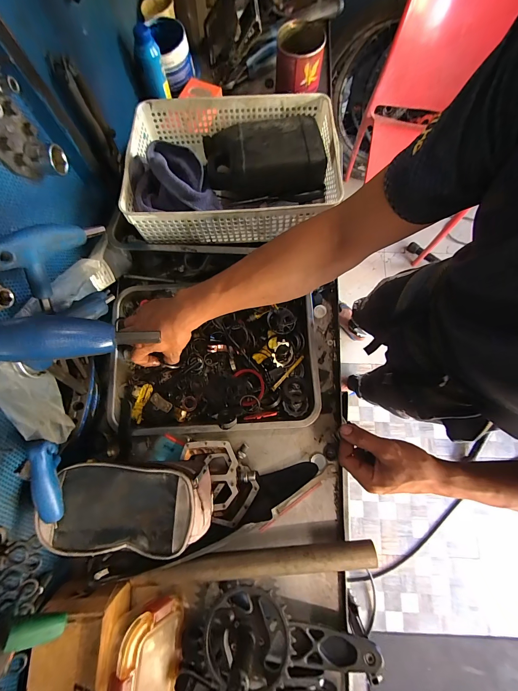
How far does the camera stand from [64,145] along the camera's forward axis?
16.05 inches

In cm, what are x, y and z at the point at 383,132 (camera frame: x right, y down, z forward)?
(52.0, -89.4, 121.3)

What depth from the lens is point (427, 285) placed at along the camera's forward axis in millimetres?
521

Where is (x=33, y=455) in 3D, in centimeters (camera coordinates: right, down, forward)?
(-22.9, 11.2, 29.5)

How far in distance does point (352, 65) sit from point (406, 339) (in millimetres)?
1388

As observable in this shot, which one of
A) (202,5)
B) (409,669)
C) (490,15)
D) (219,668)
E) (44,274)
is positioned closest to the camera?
(44,274)

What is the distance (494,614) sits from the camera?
1122 millimetres

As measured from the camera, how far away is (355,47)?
117.2 cm

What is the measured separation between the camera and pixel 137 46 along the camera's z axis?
1.812 ft

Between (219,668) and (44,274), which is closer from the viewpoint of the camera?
(44,274)

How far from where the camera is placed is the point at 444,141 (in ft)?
0.758

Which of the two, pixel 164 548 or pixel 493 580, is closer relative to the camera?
pixel 164 548

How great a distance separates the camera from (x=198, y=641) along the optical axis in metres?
0.399

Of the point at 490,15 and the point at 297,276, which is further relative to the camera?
the point at 490,15

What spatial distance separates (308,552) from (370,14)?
5.845ft

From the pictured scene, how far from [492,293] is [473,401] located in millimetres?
230

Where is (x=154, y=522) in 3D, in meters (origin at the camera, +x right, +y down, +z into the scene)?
(-0.126, 0.214, 0.349)

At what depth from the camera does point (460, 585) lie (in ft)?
3.787

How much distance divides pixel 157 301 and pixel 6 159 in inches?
8.91

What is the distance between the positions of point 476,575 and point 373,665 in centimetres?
116.2

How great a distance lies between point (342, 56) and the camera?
3.871 ft

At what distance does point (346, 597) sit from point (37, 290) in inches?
24.39

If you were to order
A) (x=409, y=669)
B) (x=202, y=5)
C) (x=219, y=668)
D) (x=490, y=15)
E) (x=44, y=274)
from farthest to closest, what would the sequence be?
(x=409, y=669)
(x=490, y=15)
(x=202, y=5)
(x=219, y=668)
(x=44, y=274)
